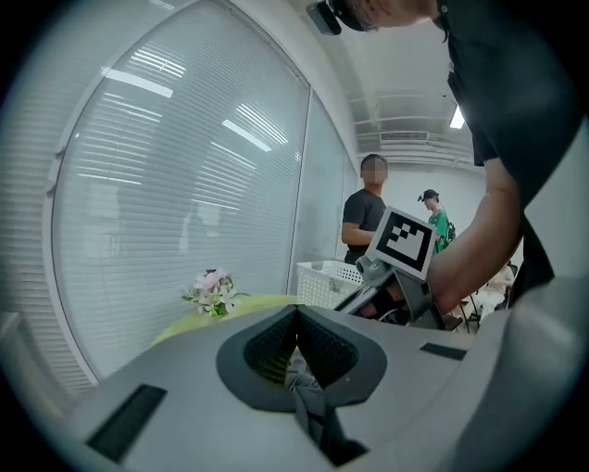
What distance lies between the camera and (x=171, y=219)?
38.0 centimetres

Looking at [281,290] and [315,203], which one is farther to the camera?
[315,203]

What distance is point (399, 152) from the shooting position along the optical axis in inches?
77.55

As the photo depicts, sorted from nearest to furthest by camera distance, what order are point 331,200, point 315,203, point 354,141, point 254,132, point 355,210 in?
point 254,132
point 355,210
point 315,203
point 331,200
point 354,141

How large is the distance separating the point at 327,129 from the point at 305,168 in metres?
0.725

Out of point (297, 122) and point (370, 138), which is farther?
point (370, 138)

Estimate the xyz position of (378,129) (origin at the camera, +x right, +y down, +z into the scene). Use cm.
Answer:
(164.1, -210.0, 210.6)

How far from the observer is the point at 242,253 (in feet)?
2.144

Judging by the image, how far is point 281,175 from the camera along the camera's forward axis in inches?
31.80

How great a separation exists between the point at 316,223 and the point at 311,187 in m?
0.311

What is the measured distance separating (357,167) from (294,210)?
2377mm

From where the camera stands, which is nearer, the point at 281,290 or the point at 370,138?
the point at 281,290

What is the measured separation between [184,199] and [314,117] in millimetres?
1235

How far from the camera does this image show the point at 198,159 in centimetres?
41.9

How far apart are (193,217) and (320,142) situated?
1231 millimetres

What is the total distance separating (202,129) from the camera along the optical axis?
39.5 centimetres

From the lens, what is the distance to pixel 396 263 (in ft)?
0.373

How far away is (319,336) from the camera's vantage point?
72mm

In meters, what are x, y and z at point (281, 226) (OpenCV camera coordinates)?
(-0.084, -0.058, 0.866)

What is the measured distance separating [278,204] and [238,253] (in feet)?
1.211

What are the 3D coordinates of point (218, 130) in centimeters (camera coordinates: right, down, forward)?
(-31.0, -43.0, 44.7)

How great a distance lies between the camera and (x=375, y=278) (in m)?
0.145

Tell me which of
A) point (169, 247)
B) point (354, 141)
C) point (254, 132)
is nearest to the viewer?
point (169, 247)
